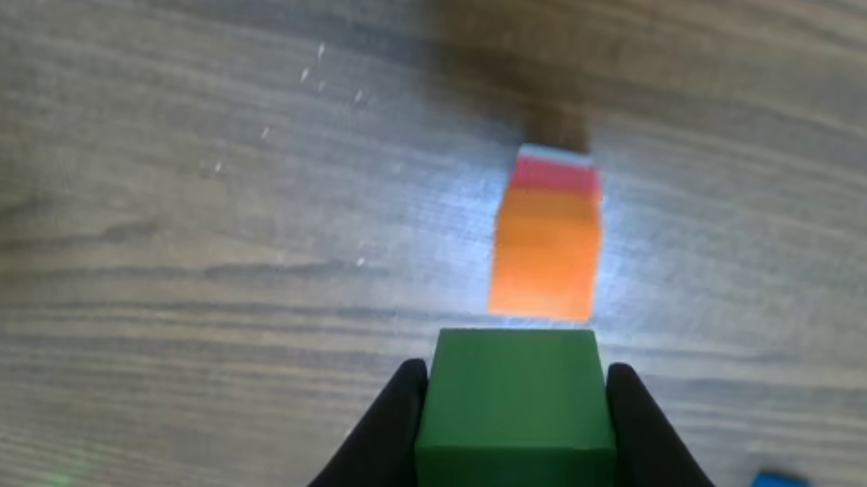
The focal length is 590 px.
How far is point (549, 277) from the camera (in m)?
0.16
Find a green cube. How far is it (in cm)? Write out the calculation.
Location: (513, 442)
Edge pixels: (420, 431), (612, 431)
Size in pixels = 612 - 420 = 192 px
Real size ≈ 2.6 cm
Distance = focal length · real size / size in pixels = 590 · 2.6 / 192 = 8.0 cm
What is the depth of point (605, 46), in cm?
20.1
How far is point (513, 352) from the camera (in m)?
0.10
